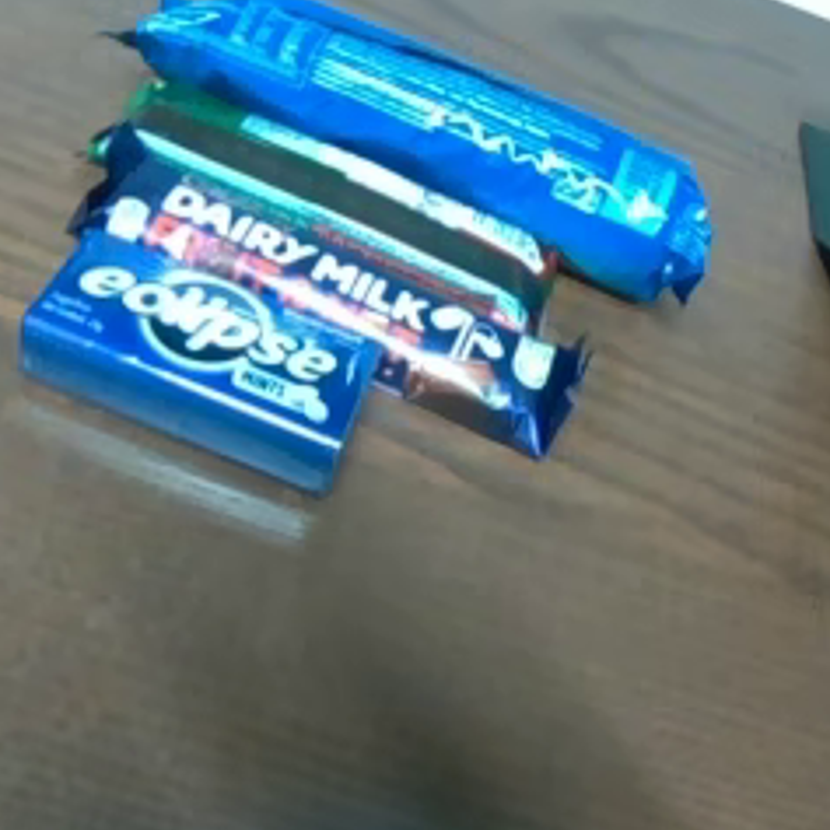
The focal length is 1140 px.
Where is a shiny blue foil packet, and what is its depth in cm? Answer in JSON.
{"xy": [506, 148], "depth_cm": 32.5}
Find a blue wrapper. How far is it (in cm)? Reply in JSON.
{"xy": [162, 341], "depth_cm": 26.2}
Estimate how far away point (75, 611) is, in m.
0.237
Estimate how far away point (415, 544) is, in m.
0.274
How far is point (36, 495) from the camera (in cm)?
25.1
